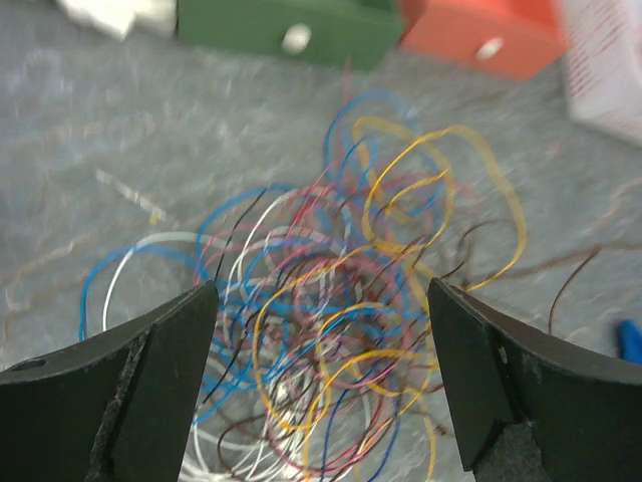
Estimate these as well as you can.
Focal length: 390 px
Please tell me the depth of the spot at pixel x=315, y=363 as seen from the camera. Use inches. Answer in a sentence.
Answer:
The range from the camera to the spot at pixel x=315, y=363 is 11.6 inches.
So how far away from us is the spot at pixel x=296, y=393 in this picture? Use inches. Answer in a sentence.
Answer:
The camera sees the spot at pixel x=296, y=393 at a depth of 11.2 inches.
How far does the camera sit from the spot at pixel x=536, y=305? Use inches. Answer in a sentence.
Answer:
The spot at pixel x=536, y=305 is at a depth of 15.8 inches.
